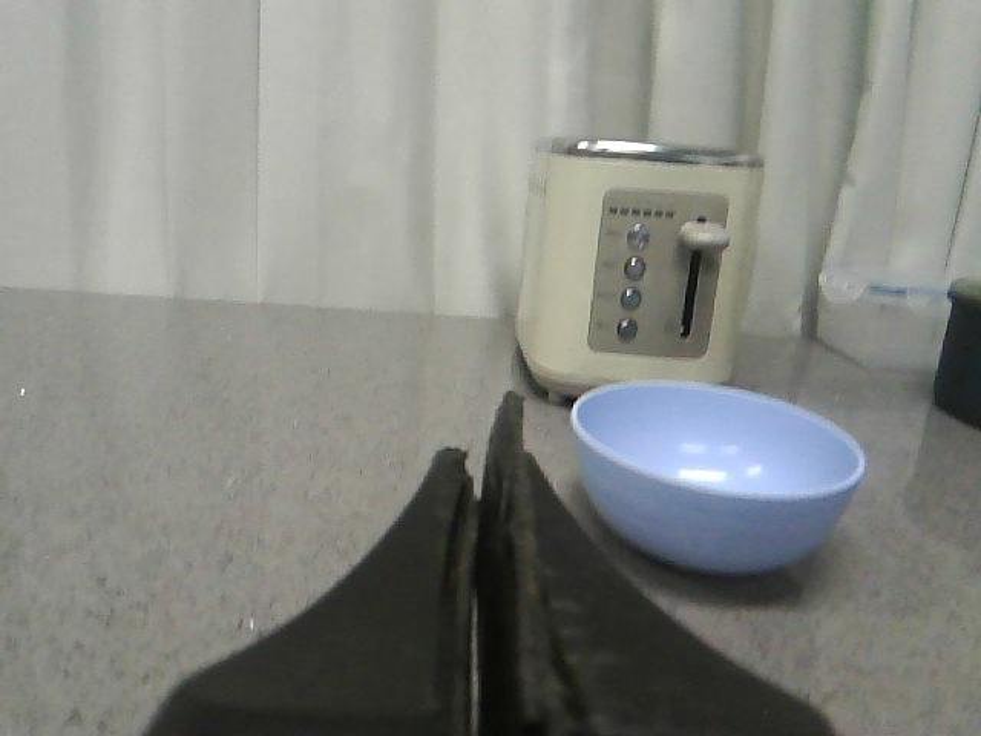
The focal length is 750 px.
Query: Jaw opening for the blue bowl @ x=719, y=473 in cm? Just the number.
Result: 11.5
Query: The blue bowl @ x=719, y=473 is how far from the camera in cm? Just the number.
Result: 41.0
